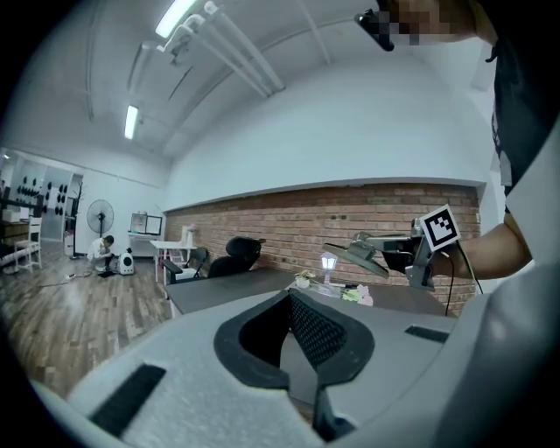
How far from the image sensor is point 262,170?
1.127m

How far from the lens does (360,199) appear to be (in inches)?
32.85

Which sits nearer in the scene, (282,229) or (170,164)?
(282,229)

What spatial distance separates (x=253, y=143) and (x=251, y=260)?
45.93 inches

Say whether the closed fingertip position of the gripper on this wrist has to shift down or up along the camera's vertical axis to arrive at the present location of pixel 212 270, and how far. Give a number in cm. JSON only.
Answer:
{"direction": "down", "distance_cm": 22.6}

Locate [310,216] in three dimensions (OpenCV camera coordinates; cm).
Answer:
(20.0, -5.9, 100.6)

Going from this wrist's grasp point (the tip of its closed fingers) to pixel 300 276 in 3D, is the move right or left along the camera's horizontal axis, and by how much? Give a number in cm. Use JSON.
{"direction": "right", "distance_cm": 6.6}

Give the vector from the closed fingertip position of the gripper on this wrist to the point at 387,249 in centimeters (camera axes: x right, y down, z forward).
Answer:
(20.6, 0.0, 12.3)

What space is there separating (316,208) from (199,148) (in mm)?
2496

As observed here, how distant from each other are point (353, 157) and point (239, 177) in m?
1.045

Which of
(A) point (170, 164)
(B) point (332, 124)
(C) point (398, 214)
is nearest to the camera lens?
(C) point (398, 214)

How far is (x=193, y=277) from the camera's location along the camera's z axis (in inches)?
52.99

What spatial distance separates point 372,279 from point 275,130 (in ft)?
4.841

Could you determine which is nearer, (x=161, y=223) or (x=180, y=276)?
(x=180, y=276)

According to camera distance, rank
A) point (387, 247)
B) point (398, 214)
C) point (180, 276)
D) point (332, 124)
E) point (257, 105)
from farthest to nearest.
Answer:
point (257, 105) → point (180, 276) → point (332, 124) → point (398, 214) → point (387, 247)

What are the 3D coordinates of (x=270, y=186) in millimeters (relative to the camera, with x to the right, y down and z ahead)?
(-109, -306, 1054)

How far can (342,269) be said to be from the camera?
841mm

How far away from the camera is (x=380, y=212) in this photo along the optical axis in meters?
0.764

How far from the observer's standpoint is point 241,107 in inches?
60.05

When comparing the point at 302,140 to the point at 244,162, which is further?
the point at 244,162

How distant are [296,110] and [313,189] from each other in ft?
2.674

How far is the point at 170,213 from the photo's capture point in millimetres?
2809

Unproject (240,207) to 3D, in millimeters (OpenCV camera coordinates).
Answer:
(-482, -180, 1403)

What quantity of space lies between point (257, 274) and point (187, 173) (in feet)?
8.030

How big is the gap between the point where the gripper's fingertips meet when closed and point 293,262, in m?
0.953

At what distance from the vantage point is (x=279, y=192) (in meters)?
1.169

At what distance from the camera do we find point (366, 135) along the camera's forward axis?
2.349ft
